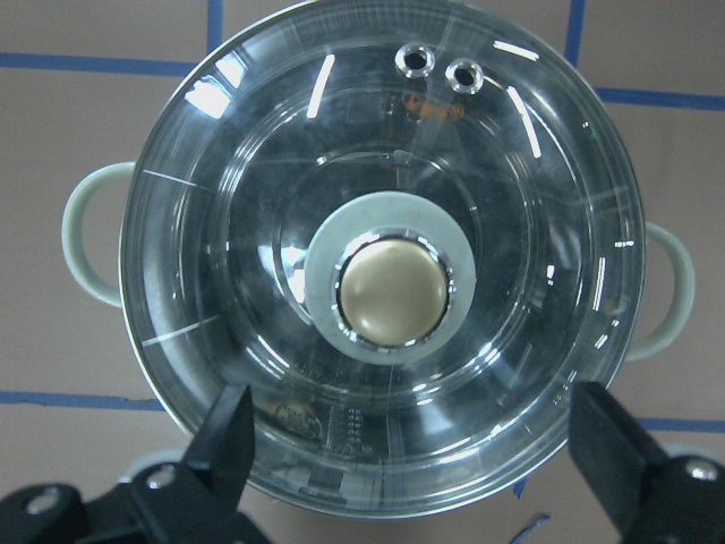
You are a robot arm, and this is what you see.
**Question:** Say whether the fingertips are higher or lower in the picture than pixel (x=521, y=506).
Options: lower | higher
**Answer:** higher

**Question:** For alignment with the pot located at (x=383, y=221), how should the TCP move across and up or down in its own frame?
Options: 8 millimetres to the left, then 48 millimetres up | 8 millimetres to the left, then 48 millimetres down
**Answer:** 8 millimetres to the left, then 48 millimetres up

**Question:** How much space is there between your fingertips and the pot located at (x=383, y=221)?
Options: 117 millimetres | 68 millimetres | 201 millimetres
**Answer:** 68 millimetres

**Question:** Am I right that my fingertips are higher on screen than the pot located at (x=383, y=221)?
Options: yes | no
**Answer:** no

